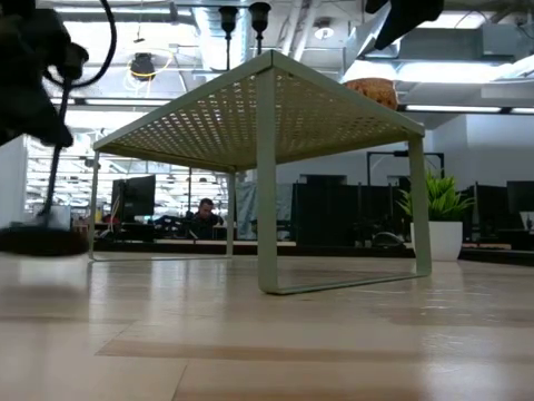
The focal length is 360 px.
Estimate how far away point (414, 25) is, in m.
0.444
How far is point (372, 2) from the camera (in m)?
0.376
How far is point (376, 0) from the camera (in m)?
0.374
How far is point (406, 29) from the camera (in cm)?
44.2
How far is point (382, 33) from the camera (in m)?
0.450
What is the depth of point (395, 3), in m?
0.451
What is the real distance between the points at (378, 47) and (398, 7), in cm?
5.5
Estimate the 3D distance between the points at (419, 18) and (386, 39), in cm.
4.3
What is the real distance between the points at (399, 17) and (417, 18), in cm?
2.0
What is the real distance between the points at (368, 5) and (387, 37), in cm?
8.3
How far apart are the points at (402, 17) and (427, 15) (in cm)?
3.0
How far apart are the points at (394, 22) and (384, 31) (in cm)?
1.5
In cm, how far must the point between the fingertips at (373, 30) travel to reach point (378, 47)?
3.9
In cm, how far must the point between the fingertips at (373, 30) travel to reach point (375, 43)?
3.9
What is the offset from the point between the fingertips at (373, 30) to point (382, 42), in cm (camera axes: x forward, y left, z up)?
3.2, -2.3, 0.0
